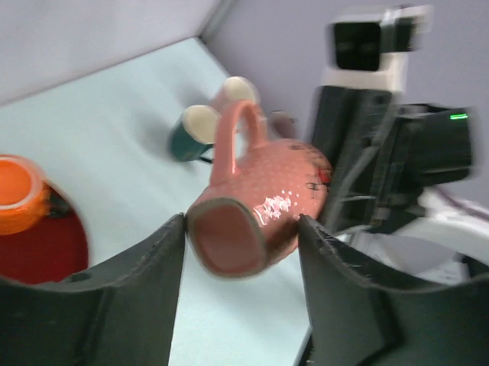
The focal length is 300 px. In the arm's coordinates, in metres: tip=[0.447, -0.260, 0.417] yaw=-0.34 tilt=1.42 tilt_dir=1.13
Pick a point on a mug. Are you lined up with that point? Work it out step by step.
Mug: at (241, 221)
Where the gripper would land, going straight down: (241, 218)
Error right in the image ≈ -0.010 m
Error up in the image ≈ -0.009 m
Image right, in the arm's axes = (cos(yaw), sin(yaw)) = (cos(-0.34), sin(-0.34)) = (0.943, -0.333)
Image up, in the arm's axes = (-sin(yaw), cos(yaw)) = (0.333, 0.943)
Move = error right × image right + error up × image up = -0.010 × (0.943, -0.333) + (-0.009) × (0.333, 0.943) = (-0.012, -0.005) m
New position = tip + move = (0.447, -0.260) + (-0.012, -0.005) = (0.435, -0.265) m
Length of the move = √((-0.012)² + (-0.005)²) = 0.013 m
Lined up (within 0.02 m)? 0.013 < 0.02, so yes
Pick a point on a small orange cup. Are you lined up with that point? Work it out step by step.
Small orange cup: at (24, 190)
Where the gripper would land, going straight down: (241, 218)
Error right in the image ≈ -0.123 m
Error up in the image ≈ 0.116 m
Image right, in the arm's axes = (cos(yaw), sin(yaw)) = (cos(-0.34), sin(-0.34)) = (0.943, -0.333)
Image up, in the arm's axes = (-sin(yaw), cos(yaw)) = (0.333, 0.943)
Move = error right × image right + error up × image up = -0.123 × (0.943, -0.333) + 0.116 × (0.333, 0.943) = (-0.077, 0.150) m
New position = tip + move = (0.447, -0.260) + (-0.077, 0.150) = (0.370, -0.110) m
Length of the move = √((-0.077)² + 0.150²) = 0.169 m
Lined up (within 0.02 m)? 0.169 ≥ 0.02, so no
